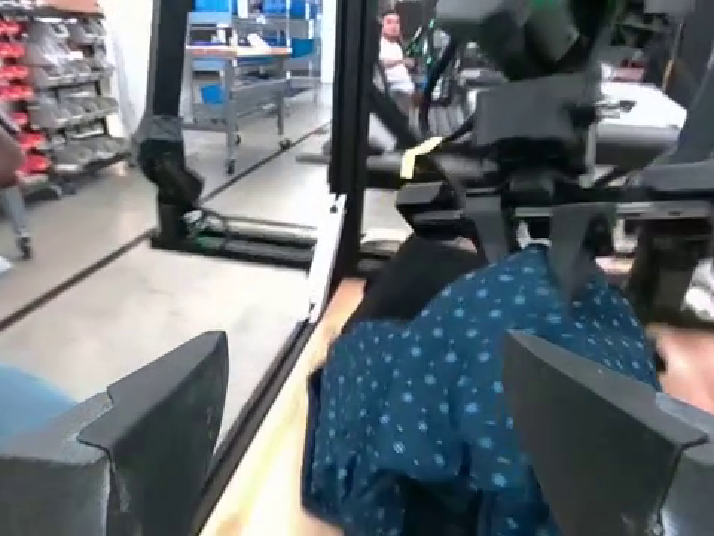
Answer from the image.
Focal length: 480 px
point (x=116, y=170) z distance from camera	411.2 centimeters
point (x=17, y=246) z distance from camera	254.9 centimeters
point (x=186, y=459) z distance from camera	8.0 centimeters
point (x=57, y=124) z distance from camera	333.8 centimeters
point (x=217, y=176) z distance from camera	385.9 centimeters
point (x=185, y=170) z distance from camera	62.9 centimeters
